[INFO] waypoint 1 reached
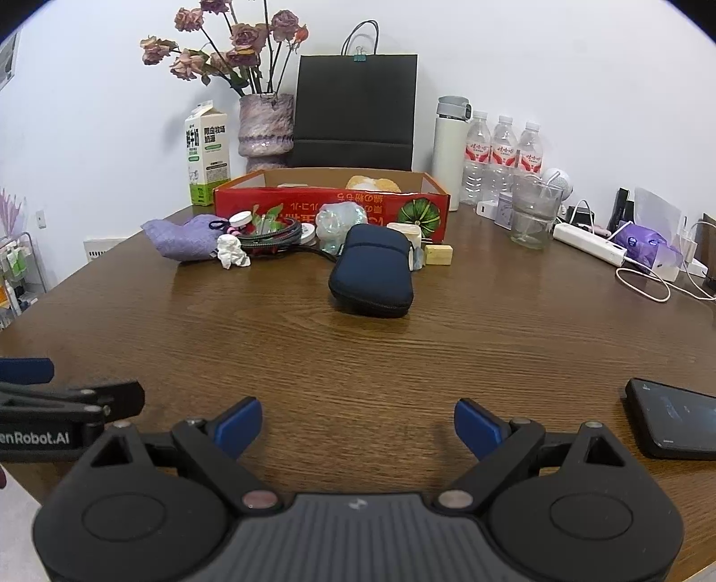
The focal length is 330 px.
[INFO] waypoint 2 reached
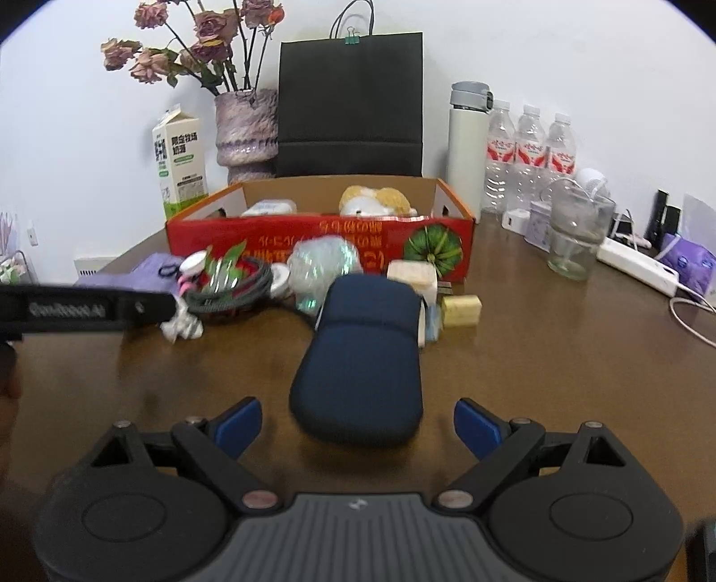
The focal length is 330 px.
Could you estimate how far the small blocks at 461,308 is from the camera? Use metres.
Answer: It's roughly 0.257 m from the lens.
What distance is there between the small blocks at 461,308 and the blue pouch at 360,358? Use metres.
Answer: 0.113 m
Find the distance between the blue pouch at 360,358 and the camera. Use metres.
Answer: About 0.185 m.
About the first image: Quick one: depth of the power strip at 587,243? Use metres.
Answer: I'd say 0.481 m.
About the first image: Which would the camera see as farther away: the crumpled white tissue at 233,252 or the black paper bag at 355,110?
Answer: The black paper bag is the more distant one.
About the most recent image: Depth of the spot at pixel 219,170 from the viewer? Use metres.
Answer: The depth is 0.651 m.
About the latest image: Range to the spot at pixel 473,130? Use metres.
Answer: 0.412 m or so.
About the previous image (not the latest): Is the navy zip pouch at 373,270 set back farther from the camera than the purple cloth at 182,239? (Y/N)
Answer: N
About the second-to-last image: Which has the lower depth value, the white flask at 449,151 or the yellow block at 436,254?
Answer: The yellow block is closer to the camera.
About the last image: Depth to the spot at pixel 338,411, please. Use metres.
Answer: Looks like 0.160 m.
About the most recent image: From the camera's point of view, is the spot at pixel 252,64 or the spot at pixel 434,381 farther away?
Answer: That's the spot at pixel 252,64.
